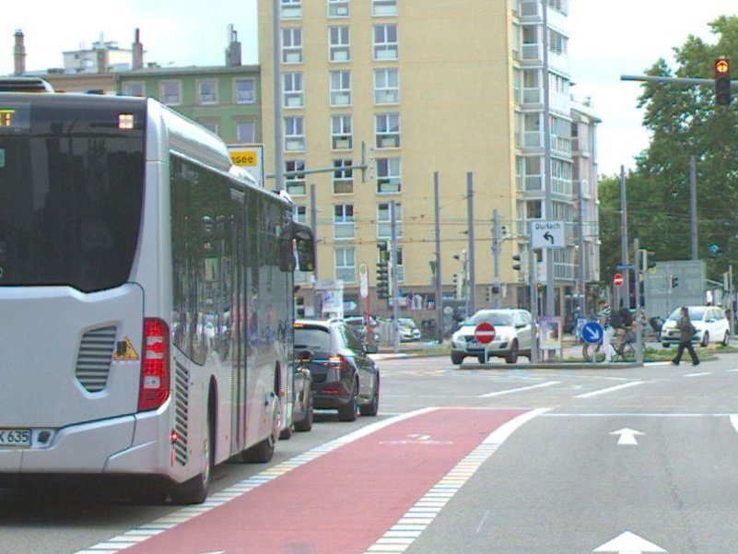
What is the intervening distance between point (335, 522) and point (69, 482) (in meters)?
2.21

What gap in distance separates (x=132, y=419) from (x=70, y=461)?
541 millimetres

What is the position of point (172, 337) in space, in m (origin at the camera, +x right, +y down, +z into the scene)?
(-1.43, 0.44, 23.12)

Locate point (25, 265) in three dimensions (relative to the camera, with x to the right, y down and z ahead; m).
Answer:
(-2.51, -0.08, 23.22)

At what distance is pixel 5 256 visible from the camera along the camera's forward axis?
2321 centimetres

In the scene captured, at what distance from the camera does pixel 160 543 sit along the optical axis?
2153 cm

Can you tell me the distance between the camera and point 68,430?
23222mm

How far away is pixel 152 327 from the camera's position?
75.8ft

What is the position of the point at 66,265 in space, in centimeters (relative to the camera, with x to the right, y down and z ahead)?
(-220, -8, 2318)

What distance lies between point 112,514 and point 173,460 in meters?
1.75

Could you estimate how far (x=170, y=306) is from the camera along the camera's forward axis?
23.1 meters

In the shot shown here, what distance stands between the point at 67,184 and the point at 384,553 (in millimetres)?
4225

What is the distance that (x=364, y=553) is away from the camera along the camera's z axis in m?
20.6

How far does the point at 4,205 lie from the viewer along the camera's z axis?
2321 centimetres

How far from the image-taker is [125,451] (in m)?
23.1

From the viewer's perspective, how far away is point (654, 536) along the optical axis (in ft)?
73.2

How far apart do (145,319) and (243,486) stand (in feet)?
19.1
